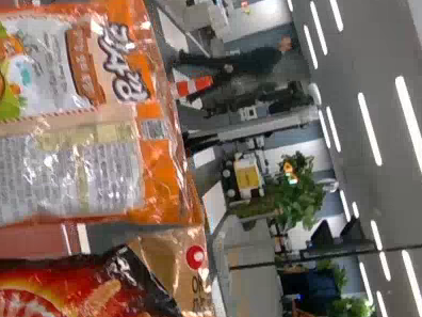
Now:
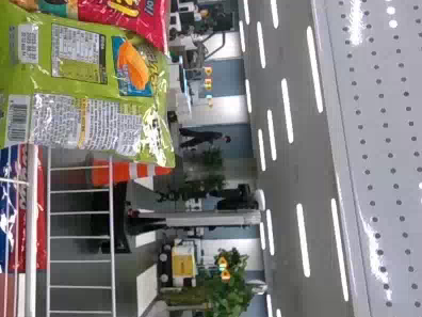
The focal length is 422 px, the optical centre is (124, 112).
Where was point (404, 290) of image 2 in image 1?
out of view
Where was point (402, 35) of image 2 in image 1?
out of view
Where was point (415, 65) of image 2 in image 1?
out of view
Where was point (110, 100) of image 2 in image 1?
out of view
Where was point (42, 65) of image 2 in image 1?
out of view
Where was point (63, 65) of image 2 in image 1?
out of view
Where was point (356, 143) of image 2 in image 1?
out of view
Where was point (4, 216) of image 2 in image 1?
out of view
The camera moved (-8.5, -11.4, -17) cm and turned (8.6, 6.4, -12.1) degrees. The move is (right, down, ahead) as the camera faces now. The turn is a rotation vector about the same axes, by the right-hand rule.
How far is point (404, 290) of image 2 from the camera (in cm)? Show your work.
Same point in image 1: out of view, so can't triangulate
Estimated depth ≈ 40.1 cm
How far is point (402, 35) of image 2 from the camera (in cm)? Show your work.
Same point in image 1: out of view, so can't triangulate
Estimated depth ≈ 44.8 cm
